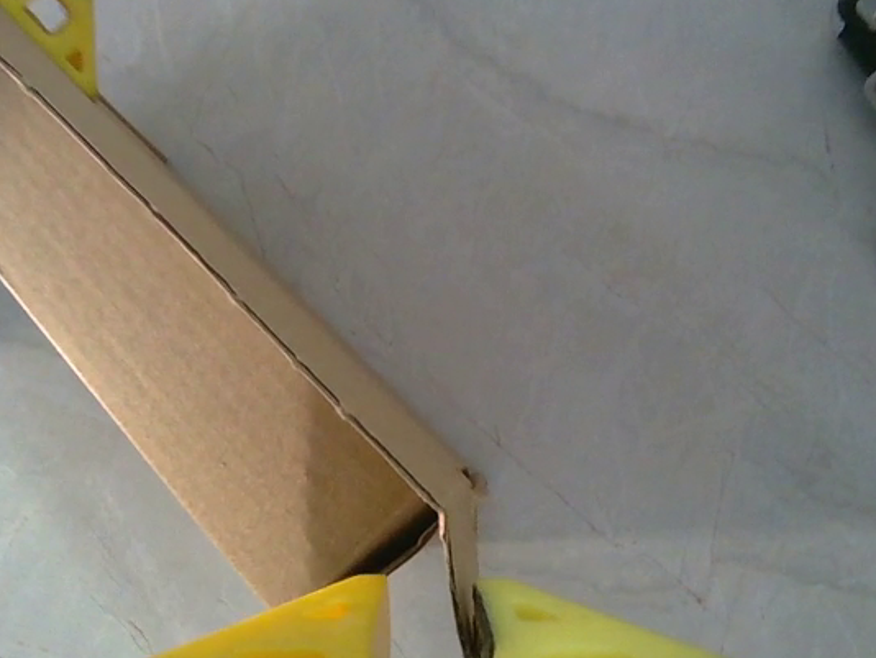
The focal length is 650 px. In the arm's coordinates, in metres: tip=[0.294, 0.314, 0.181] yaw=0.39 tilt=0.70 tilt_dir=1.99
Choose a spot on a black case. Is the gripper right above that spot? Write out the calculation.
Black case: pixel (873, 54)
Where the gripper would land: (440, 555)
Gap right in the image ≈ 0.181 m
Gap up in the image ≈ 0.197 m
Image right, in the arm's axes = (cos(yaw), sin(yaw)) = (cos(0.39), sin(0.39)) = (0.925, 0.380)
Image up, in the arm's axes = (-sin(yaw), cos(yaw)) = (-0.380, 0.925)
Move = gap right × image right + gap up × image up = 0.181 × (0.925, 0.380) + 0.197 × (-0.380, 0.925) = (0.093, 0.251) m
Target = tip + move = (0.294, 0.314) + (0.093, 0.251) = (0.387, 0.565) m
Length of the move = √(0.093² + 0.251²) = 0.268 m
Lined up (within 0.02 m)? 0.268 ≥ 0.02, so no
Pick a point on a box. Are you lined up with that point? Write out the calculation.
Box: pixel (296, 460)
Where the gripper would land: (440, 555)
Gap right in the image ≈ -0.026 m
Gap up in the image ≈ 0.025 m
Image right, in the arm's axes = (cos(yaw), sin(yaw)) = (cos(0.39), sin(0.39)) = (0.925, 0.380)
Image up, in the arm's axes = (-sin(yaw), cos(yaw)) = (-0.380, 0.925)
Move = gap right × image right + gap up × image up = -0.026 × (0.925, 0.380) + 0.025 × (-0.380, 0.925) = (-0.034, 0.013) m
Target = tip + move = (0.294, 0.314) + (-0.034, 0.013) = (0.260, 0.327) m
Length of the move = √((-0.034)² + 0.013²) = 0.036 m
Lined up (within 0.02 m)? 0.036 ≥ 0.02, so no
